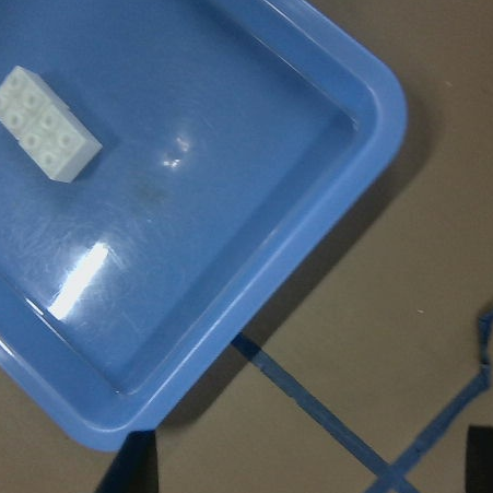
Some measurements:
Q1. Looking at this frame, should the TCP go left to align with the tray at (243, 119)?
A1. Yep.

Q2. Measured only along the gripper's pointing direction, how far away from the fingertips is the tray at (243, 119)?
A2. 149 mm.

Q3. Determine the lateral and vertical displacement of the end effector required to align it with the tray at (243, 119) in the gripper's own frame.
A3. Left: 29 mm, up: 121 mm.

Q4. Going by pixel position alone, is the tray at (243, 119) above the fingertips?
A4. Yep.

